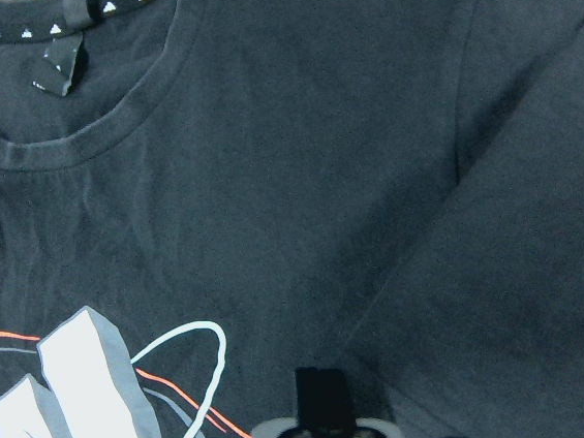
Of pixel column 149, row 437 and pixel column 5, row 70, the one with the larger depth is pixel column 5, row 70.
Pixel column 153, row 305 sits 25cm from the camera.
Pixel column 385, row 12 appears at a camera distance of 23cm.
Pixel column 177, row 375 has a depth from the camera of 24cm.
As the crow flies, pixel column 5, row 70 to pixel column 111, row 154 is 9cm.
The estimated depth of pixel column 393, row 179 from the camera is 22cm.
The photo places pixel column 111, row 154 at a depth of 26cm.
